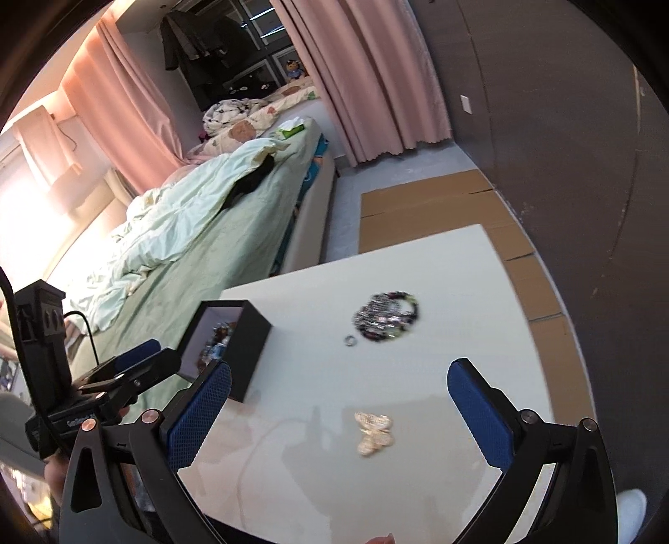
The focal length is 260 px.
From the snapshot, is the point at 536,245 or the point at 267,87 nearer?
the point at 536,245

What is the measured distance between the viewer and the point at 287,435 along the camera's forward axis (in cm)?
23.2

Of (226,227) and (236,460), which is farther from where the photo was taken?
(226,227)

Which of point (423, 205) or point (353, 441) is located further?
point (423, 205)

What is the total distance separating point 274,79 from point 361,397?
2759mm

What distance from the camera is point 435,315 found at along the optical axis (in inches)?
10.08

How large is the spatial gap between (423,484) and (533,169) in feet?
2.84

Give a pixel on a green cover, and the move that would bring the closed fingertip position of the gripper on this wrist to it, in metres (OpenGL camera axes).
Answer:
(208, 250), offset (-0.340, 0.135, -0.484)

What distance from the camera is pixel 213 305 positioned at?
1.128 ft

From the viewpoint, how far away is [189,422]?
2.63 inches

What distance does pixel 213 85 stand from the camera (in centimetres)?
151.0

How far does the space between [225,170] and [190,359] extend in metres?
0.72

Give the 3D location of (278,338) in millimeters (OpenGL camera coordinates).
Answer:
(-78, -65, -325)

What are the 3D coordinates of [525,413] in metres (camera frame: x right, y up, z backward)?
(0.061, -0.041, -0.060)

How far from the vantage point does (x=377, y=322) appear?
27.3cm

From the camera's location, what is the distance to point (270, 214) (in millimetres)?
687

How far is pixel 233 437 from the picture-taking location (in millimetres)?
248

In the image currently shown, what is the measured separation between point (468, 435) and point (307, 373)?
17.8 centimetres
